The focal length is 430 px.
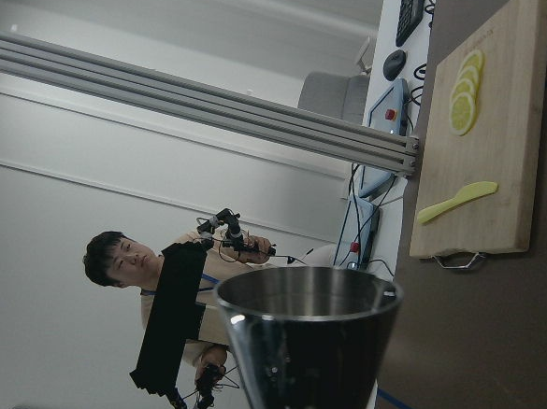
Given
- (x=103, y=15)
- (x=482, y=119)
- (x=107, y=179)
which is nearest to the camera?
(x=482, y=119)

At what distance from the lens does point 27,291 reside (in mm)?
2416

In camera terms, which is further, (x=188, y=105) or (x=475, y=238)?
(x=188, y=105)

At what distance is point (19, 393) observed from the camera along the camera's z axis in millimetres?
2300

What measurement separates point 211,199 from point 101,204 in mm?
649

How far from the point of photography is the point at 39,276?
244.0 cm

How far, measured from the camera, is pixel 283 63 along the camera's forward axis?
2931 millimetres

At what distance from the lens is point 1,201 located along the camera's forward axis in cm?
249.7

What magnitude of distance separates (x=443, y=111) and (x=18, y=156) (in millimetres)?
2585

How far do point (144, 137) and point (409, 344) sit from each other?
7.720 ft

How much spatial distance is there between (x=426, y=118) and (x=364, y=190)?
0.519 m

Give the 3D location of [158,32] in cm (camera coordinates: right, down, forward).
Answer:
(-74.7, -112.2, 282.1)

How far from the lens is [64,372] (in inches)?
92.59

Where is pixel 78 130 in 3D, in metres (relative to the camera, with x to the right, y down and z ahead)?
(-1.184, -0.451, 2.626)

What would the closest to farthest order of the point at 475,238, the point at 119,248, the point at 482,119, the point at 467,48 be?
the point at 475,238
the point at 482,119
the point at 467,48
the point at 119,248

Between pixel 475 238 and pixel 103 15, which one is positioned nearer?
pixel 475 238

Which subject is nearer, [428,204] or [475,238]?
[475,238]

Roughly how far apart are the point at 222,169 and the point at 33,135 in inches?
44.80

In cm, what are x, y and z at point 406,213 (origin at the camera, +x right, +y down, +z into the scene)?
(22.7, 1.5, 74.6)

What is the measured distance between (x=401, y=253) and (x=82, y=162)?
7.643 ft

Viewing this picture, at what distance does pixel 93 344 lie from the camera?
2.403 metres

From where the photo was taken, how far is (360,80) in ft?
7.946

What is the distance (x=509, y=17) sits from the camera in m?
0.550
